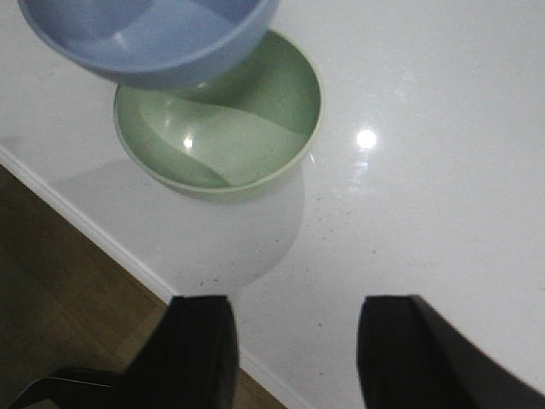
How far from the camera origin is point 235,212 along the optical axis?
0.359 metres

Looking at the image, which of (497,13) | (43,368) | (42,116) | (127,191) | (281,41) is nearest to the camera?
(281,41)

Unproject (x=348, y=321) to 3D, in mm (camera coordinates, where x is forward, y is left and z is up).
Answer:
(329, -48, -75)

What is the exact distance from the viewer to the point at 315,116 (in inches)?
12.64

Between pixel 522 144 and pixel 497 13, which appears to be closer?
pixel 522 144

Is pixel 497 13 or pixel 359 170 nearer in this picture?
pixel 359 170

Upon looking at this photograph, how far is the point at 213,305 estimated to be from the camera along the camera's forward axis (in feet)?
0.346

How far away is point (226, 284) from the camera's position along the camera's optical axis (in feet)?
1.115

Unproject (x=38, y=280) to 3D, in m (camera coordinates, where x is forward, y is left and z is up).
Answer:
(1.241, 0.553, -0.178)

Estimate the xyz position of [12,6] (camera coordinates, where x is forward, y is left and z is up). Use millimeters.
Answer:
(445, 222, 169)

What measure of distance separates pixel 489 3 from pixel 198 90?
266mm

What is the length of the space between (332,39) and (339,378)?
26.8 cm

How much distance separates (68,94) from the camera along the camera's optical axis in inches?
15.96

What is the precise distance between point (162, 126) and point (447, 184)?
206 mm

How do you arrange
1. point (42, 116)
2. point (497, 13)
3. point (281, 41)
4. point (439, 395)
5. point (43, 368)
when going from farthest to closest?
point (43, 368) → point (497, 13) → point (42, 116) → point (281, 41) → point (439, 395)

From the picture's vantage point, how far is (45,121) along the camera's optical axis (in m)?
0.395

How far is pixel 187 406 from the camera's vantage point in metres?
0.078

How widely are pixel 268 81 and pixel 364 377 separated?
292 mm

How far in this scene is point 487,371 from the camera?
0.268 feet

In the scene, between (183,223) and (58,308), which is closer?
(183,223)

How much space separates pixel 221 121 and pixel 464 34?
219 millimetres

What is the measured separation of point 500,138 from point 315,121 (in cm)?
16.0

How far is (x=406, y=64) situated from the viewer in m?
0.415
